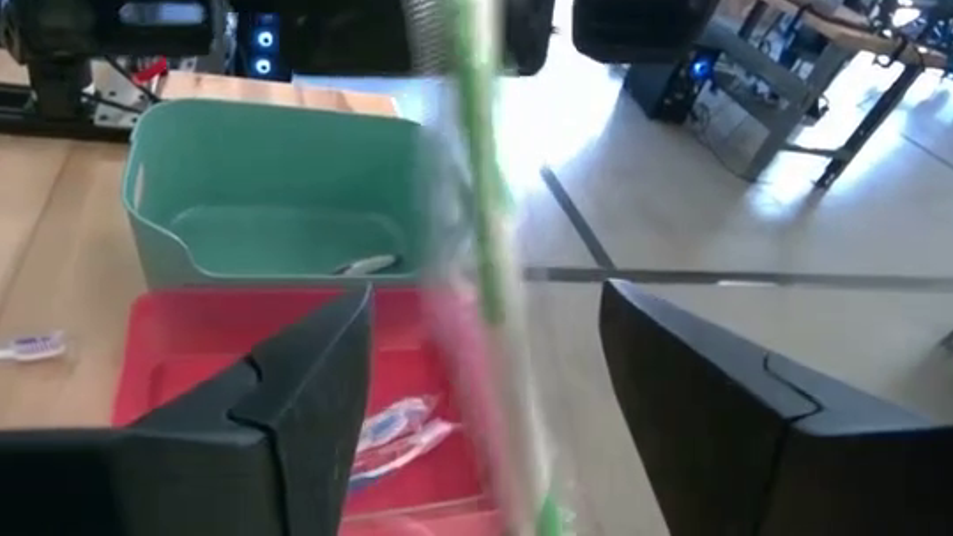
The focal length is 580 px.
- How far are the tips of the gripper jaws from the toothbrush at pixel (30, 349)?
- About 441 mm.
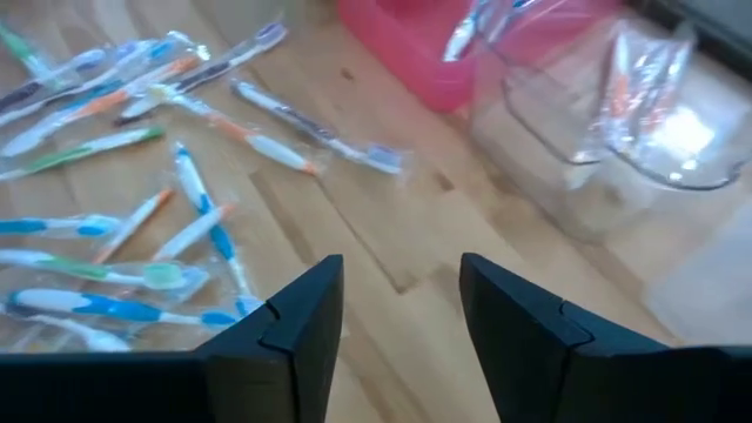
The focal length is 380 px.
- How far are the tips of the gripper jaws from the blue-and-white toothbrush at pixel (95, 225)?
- About 287 mm.
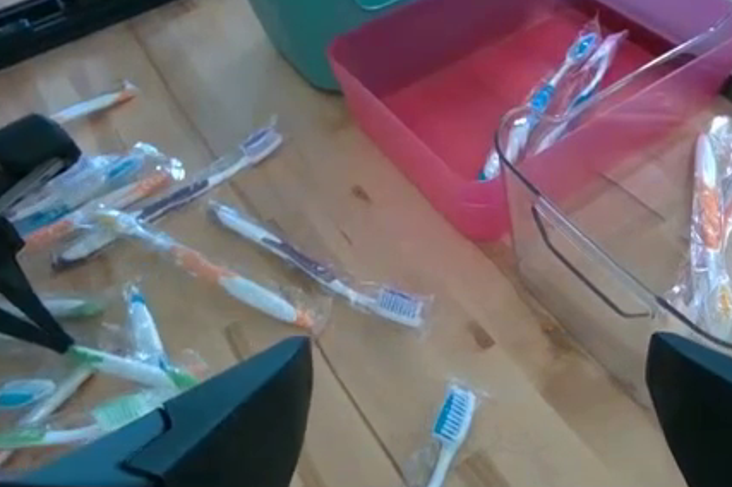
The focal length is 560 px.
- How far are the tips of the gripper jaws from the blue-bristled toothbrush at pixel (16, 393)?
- About 328 mm.
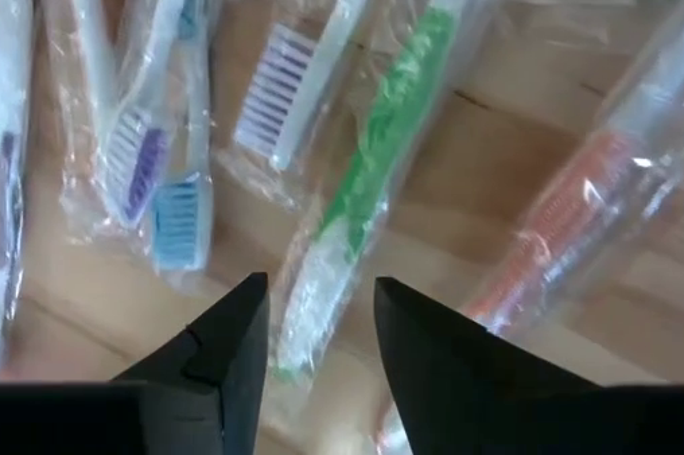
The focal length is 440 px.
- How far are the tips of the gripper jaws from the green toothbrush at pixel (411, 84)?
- About 54 mm.
